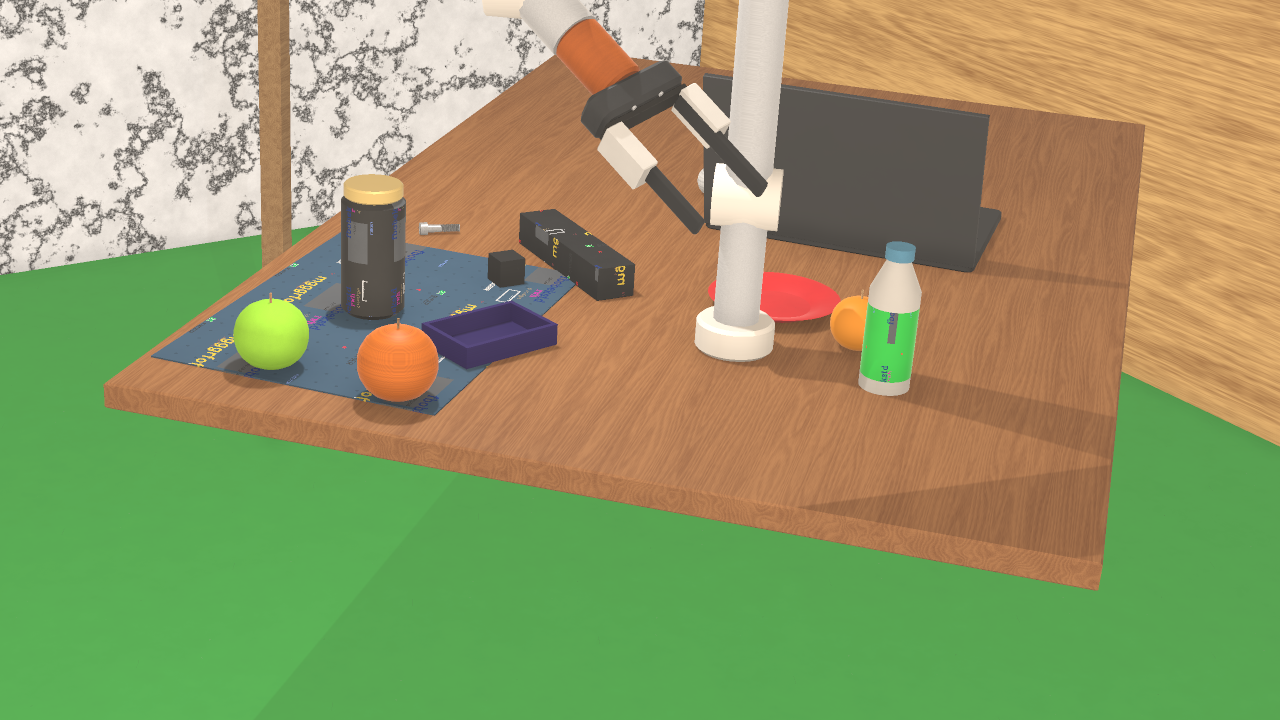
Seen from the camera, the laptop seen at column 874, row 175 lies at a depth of 2.28 m.
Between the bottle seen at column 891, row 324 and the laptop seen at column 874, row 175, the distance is 0.40 m.
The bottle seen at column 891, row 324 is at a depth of 1.93 m.
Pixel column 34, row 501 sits 3.51 m from the camera.
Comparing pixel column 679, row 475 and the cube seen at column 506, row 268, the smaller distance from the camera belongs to pixel column 679, row 475.
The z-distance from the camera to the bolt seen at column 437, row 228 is 2.32 m.
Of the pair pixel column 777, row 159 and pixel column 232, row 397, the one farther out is pixel column 777, row 159.
